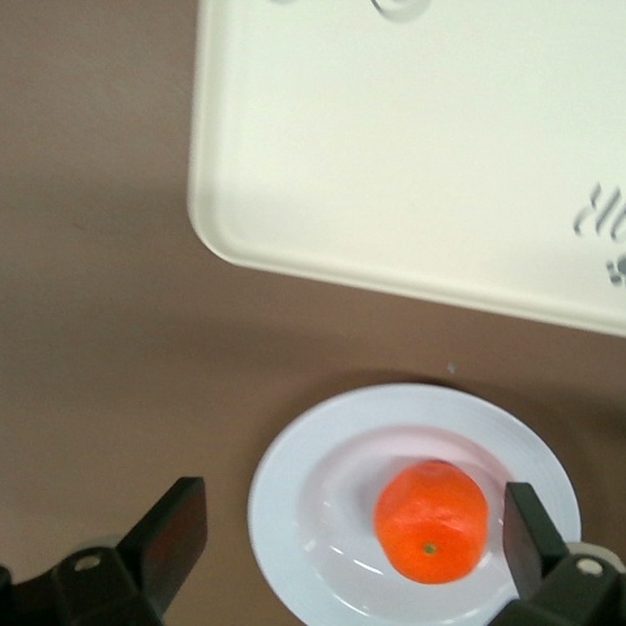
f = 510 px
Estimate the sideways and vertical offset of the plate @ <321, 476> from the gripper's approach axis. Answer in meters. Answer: Shift 0.035 meters left and 0.062 meters down.
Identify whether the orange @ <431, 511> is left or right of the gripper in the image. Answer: Going by the photo, right.
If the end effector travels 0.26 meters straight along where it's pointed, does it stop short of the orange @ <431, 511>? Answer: Nope.
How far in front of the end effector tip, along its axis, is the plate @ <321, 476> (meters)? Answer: Approx. 0.177 meters.
